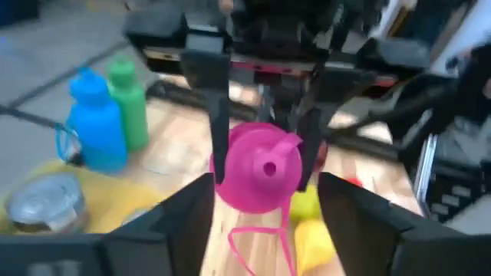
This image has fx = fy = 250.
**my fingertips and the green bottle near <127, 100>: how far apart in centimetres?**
41.8 centimetres.

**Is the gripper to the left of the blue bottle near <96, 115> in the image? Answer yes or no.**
No.

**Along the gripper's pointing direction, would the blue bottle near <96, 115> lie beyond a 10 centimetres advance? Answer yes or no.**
Yes.

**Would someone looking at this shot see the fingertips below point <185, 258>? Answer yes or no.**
No.

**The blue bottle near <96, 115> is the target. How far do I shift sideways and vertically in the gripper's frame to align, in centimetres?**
Left 25.4 centimetres, down 4.2 centimetres.

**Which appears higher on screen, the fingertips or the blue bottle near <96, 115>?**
The blue bottle near <96, 115>.

